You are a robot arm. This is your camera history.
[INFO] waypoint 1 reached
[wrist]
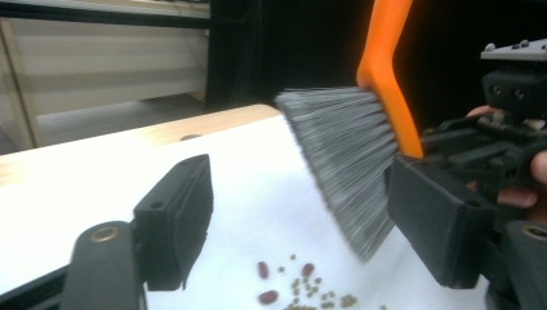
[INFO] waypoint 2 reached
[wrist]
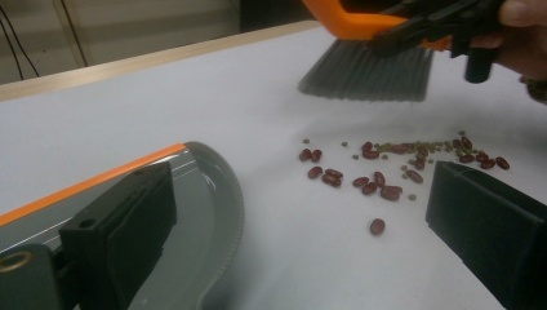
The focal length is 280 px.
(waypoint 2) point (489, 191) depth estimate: 0.07 metres.
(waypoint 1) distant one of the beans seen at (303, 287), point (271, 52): Point (271, 52).
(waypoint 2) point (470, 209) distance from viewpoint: 0.07 metres.
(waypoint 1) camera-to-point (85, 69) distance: 1.24 metres.
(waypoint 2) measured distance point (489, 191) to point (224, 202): 0.17 metres.
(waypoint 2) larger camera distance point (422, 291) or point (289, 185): Point (289, 185).
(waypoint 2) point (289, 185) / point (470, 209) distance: 0.16 metres.
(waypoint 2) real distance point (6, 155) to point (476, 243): 0.32 metres.
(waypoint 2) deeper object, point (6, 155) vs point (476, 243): Point (6, 155).
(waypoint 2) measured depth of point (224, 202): 0.21 metres.
